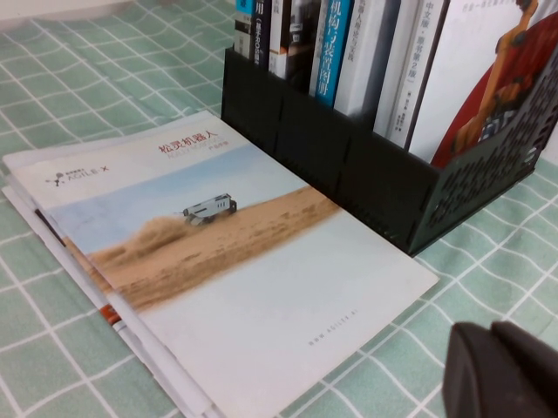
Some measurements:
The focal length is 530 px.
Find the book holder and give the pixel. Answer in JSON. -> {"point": [349, 166]}
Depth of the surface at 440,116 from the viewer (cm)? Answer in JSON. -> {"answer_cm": 46.5}
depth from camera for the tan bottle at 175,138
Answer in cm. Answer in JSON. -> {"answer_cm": null}
